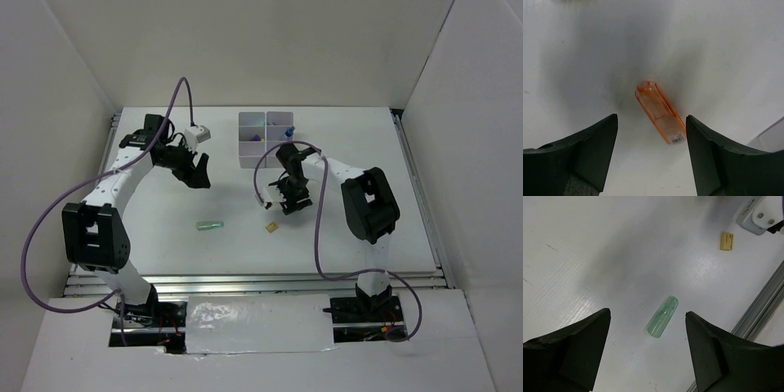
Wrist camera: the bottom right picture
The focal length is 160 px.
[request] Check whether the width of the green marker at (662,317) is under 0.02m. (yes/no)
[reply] No
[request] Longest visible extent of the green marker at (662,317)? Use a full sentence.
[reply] In the real world, the longest dimension of the green marker at (662,317) is about 0.087m.
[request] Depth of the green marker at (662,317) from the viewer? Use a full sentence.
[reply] The green marker at (662,317) sits 0.303m from the camera.
